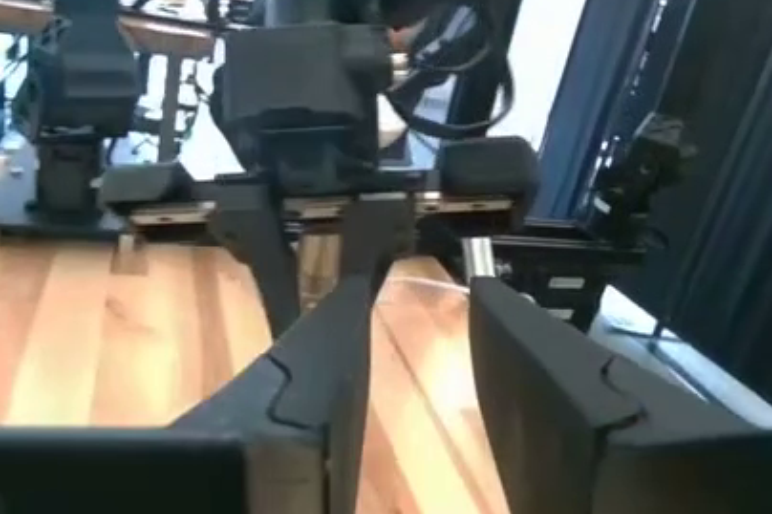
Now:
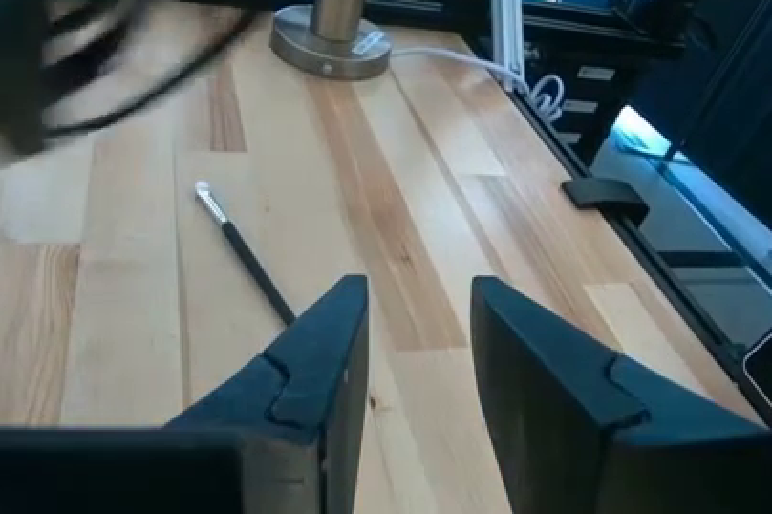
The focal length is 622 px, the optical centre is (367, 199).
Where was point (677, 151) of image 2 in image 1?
[664, 329]
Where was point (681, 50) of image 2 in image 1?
[642, 255]
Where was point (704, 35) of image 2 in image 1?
[660, 240]
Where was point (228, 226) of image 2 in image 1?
hidden
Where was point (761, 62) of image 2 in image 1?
[727, 238]
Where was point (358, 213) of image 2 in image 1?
hidden
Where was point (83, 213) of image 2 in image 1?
hidden
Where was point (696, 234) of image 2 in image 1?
hidden
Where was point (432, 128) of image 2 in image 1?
[414, 361]
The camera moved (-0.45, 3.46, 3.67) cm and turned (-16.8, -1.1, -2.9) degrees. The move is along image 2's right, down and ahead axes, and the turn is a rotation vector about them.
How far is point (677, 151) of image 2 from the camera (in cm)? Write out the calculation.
In image 1: (664, 329)
Lens distortion: small
Corrected for the turn = (664, 329) rotated by (16.8, 1.1, 2.9) degrees = (670, 160)
Disparity in y = 160 - 151 = 9 px, too small to triangulate
Depth by eye ≈ 226.1 cm
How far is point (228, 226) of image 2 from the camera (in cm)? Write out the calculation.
In image 1: hidden, so can't triangulate
Depth by eye ≈ 31.9 cm
